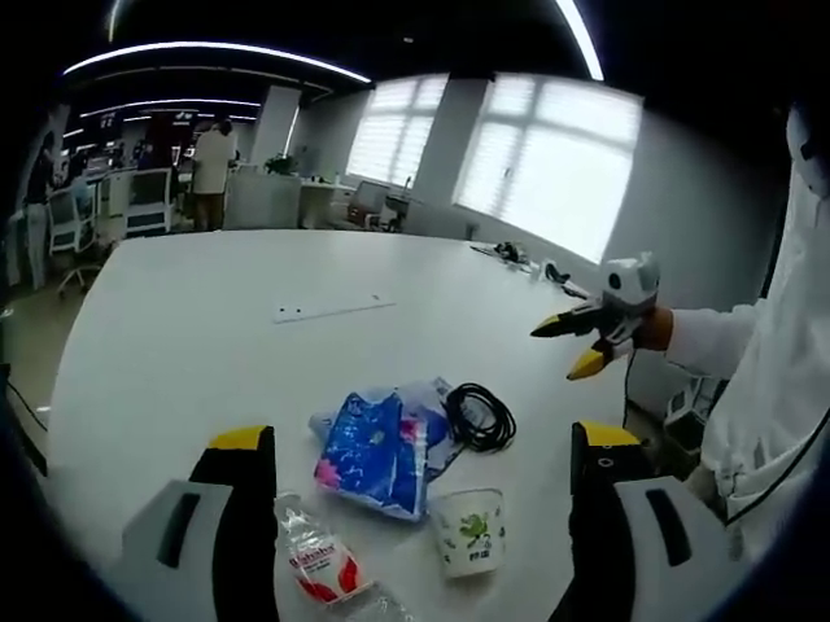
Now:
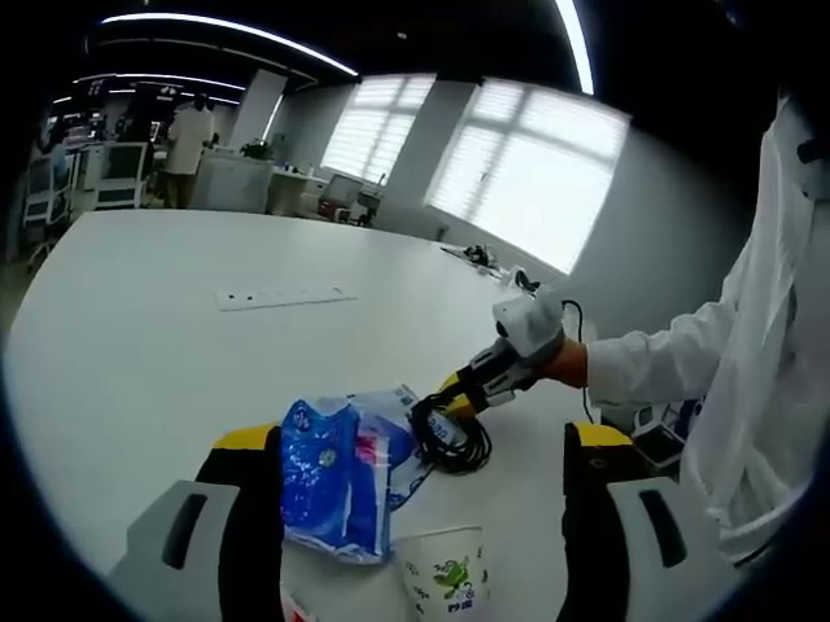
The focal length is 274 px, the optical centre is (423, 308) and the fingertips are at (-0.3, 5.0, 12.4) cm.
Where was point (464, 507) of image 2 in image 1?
[491, 478]
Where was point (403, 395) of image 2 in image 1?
[439, 386]
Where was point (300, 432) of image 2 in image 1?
[354, 417]
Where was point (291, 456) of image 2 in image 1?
[346, 437]
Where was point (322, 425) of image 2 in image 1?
[371, 412]
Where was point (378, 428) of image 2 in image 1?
[417, 414]
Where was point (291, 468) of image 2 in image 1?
[347, 446]
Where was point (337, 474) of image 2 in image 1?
[385, 450]
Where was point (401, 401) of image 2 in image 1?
[437, 391]
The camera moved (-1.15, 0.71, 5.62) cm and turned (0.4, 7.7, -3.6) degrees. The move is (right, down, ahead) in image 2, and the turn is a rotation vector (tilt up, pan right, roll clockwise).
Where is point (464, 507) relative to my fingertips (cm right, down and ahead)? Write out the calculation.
In image 1: (491, 478)
Lens distortion: too large to triangulate
Depth ≈ 22.5 cm
Right of the camera ≈ 4.3 cm
Down from the camera ≈ 20.5 cm
From the fingertips = (right, down, depth) − fingertips = (4.3, 20.5, 22.5) − (-0.3, 5.0, 12.4) = (4.6, 15.5, 10.1) cm
Would the fingertips close on that exact spot? no
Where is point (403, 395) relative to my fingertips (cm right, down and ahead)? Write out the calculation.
In image 1: (439, 386)
Lens distortion: small
Without the rotation = (439, 386) rotated by (-0.4, -7.7, 3.6) degrees = (397, 388)
Shift in y = 388 − 395 = -7 px, too small to triangulate
Depth ≈ 33.1 cm
Right of the camera ≈ -2.4 cm
Down from the camera ≈ 11.0 cm
From the fingertips = (right, down, depth) − fingertips = (-2.4, 11.0, 33.1) − (-0.3, 5.0, 12.4) = (-2.1, 6.0, 20.7) cm
Would the fingertips close on that exact spot? no
